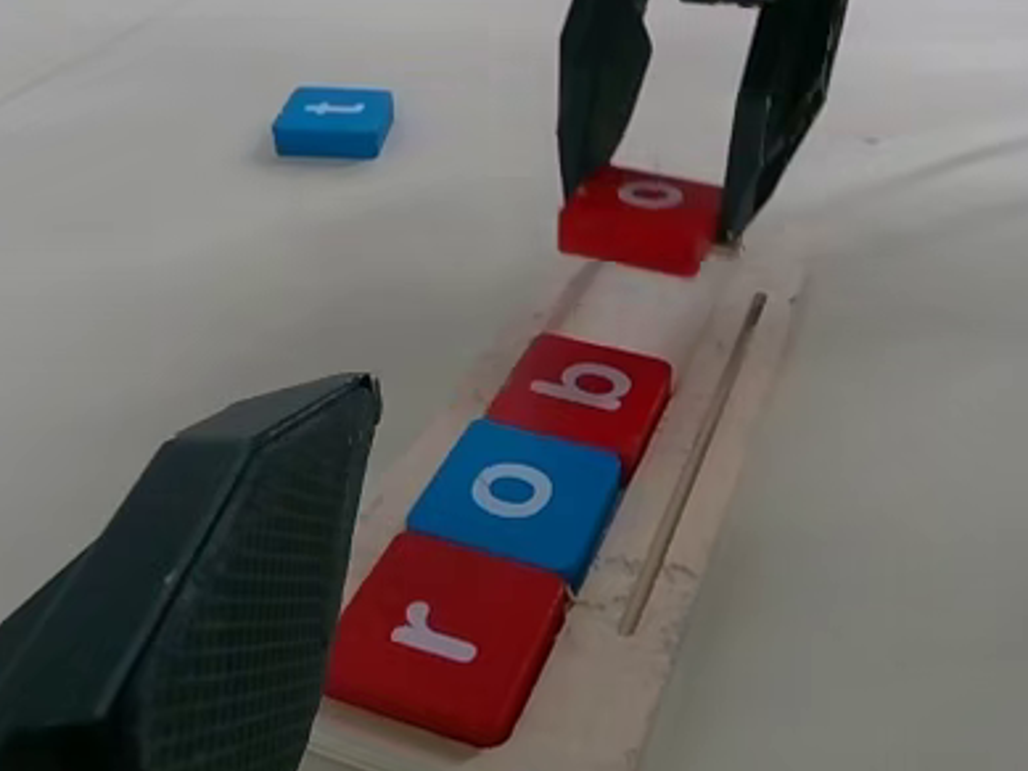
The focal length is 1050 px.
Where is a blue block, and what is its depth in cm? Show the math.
Position in the image: (527, 497)
Endpoints: (442, 467), (607, 524)
Size in the image = √((607 − 442)² + (524 − 467)²) = 175 px
True size ≈ 3.1 cm
Depth = focal length × true size ÷ size in the image = 1050 × 3.1 ÷ 175 = 18.6 cm
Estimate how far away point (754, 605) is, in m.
0.182
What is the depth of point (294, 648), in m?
0.078
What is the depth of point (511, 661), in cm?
15.1
